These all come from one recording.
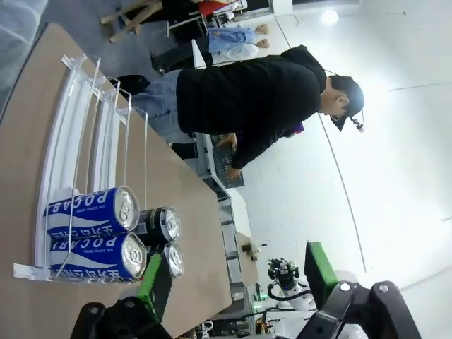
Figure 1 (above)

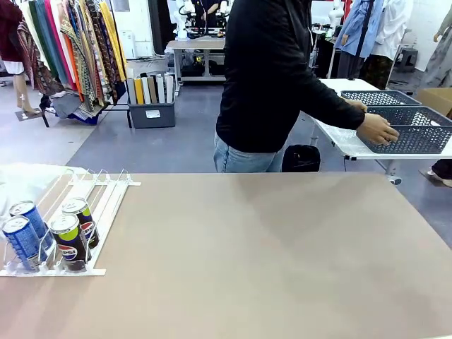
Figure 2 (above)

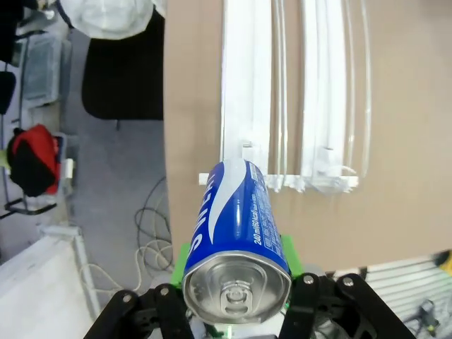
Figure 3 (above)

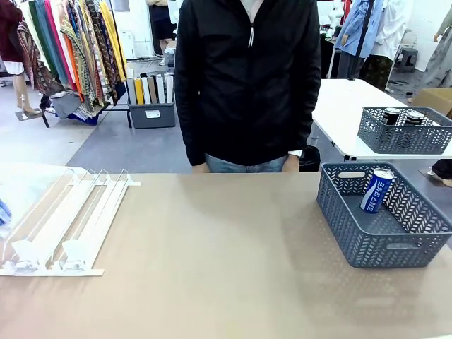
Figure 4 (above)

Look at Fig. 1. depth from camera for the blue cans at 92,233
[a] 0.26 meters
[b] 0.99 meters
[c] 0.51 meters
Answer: [a]
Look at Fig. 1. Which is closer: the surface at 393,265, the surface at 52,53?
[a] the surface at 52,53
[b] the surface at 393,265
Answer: [a]
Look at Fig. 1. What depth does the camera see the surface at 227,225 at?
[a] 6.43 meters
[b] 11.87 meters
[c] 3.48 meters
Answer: [c]
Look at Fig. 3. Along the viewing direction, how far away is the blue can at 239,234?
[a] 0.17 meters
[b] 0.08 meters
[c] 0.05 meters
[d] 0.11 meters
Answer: [d]
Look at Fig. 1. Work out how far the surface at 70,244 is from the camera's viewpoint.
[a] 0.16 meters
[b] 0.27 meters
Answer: [b]
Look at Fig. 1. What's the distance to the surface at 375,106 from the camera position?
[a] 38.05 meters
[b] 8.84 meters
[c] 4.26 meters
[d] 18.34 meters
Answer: [c]
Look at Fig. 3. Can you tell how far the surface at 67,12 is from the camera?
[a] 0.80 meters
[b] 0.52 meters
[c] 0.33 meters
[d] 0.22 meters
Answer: [b]
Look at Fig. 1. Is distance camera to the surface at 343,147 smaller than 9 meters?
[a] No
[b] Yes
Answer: [b]
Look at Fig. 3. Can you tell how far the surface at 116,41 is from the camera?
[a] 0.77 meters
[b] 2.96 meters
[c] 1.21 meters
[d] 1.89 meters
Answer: [a]
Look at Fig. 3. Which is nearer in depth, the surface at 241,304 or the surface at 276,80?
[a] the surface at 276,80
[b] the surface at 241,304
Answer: [b]
